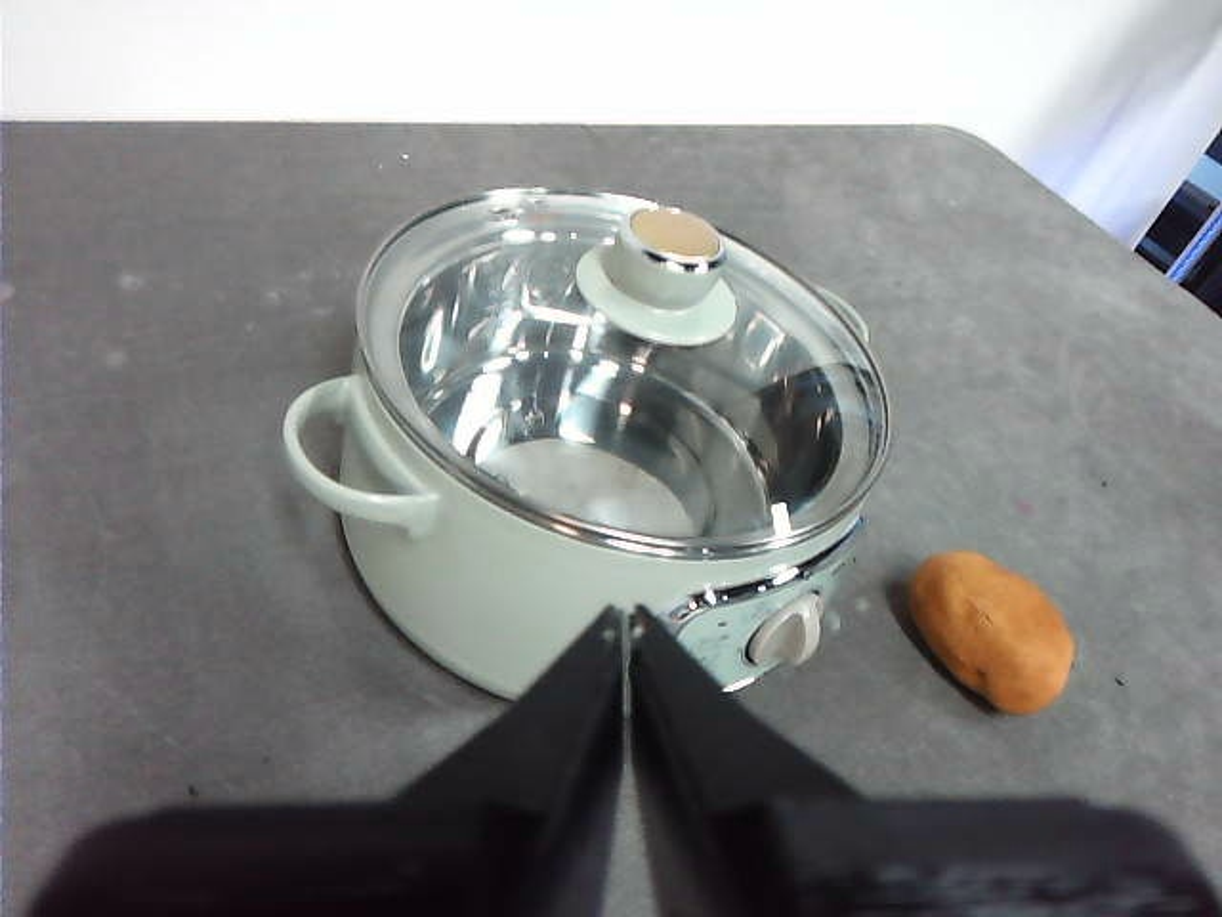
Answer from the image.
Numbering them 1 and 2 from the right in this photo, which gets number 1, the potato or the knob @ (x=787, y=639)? the potato
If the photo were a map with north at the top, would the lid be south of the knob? no
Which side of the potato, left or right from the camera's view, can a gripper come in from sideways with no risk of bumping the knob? right
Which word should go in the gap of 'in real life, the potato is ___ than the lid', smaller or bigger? smaller
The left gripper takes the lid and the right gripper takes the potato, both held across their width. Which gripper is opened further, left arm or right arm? left arm
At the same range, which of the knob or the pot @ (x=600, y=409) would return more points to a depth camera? the pot
